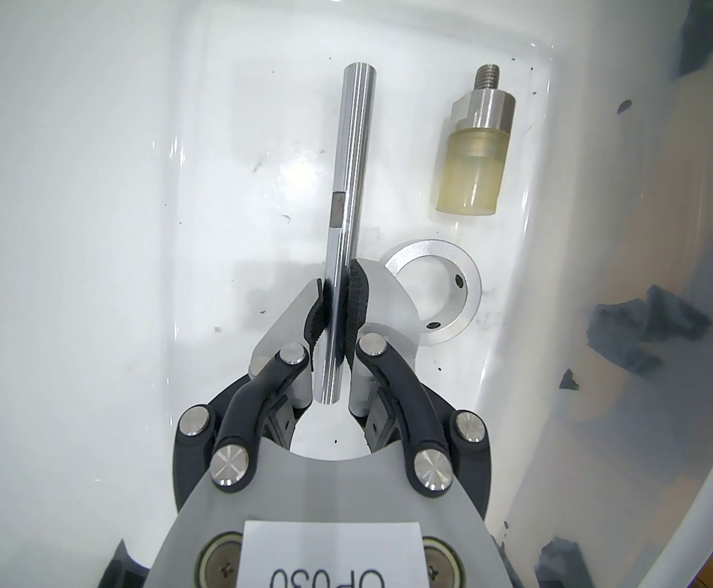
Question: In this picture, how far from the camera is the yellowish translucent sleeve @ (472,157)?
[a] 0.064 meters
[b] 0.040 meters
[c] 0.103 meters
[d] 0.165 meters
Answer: [c] 0.103 meters

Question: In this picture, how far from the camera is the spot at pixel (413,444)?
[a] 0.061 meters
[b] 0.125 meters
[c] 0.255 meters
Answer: [a] 0.061 meters

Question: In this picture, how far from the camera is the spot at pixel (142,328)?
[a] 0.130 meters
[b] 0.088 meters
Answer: [a] 0.130 meters

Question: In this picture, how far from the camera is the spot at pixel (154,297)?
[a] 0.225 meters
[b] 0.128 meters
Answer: [b] 0.128 meters

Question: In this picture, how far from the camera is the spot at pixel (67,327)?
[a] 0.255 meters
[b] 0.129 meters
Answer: [b] 0.129 meters

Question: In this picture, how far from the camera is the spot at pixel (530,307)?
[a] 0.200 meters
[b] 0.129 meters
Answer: [b] 0.129 meters

